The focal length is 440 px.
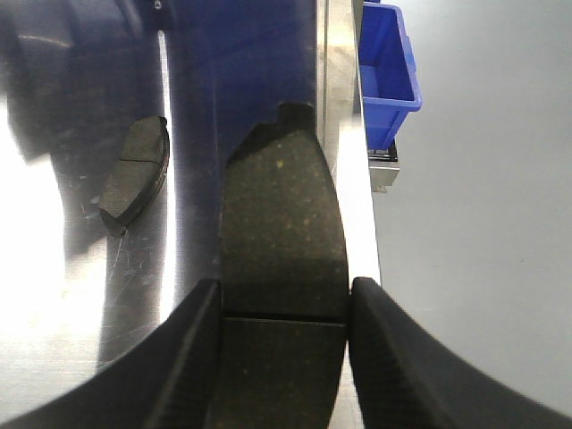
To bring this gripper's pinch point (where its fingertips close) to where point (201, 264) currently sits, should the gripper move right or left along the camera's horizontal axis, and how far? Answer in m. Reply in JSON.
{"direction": "left", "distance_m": 0.061}

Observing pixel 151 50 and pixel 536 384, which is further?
pixel 536 384

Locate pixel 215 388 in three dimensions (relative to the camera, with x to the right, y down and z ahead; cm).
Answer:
(-1.9, 4.9, 11.7)

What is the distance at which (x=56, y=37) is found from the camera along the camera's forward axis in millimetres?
446

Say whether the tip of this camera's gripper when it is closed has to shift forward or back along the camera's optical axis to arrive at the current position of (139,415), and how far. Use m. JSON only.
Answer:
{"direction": "back", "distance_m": 0.060}

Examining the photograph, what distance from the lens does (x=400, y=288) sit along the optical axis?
115.0 centimetres

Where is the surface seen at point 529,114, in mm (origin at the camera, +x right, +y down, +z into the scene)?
(785, -286, 1449)

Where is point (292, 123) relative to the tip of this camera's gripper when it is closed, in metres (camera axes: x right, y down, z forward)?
(0.001, -0.054, 0.013)

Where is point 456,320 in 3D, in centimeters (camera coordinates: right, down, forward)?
(41.7, 29.4, 110.6)

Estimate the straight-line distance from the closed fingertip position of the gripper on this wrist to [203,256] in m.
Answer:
0.204

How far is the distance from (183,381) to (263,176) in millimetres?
61

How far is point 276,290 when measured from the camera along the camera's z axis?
4.48 inches

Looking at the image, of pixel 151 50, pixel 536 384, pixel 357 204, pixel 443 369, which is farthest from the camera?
pixel 536 384

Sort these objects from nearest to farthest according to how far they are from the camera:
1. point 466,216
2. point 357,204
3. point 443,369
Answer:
point 443,369, point 357,204, point 466,216

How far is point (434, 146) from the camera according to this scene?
1.391 metres

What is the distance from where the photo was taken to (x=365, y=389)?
102 mm

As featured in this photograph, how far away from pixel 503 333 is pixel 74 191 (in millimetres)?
1074

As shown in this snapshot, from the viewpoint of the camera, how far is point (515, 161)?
4.468 feet

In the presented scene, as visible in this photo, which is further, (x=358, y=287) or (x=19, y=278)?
(x=19, y=278)

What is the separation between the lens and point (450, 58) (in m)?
1.592

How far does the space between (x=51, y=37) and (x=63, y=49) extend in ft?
0.085

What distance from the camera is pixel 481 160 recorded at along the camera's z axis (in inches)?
53.63

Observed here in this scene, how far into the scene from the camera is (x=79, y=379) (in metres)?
0.272

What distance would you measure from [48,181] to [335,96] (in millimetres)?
250

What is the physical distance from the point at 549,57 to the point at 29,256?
1.741 m

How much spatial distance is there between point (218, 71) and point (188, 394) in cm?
37.1

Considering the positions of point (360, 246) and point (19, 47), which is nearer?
point (360, 246)
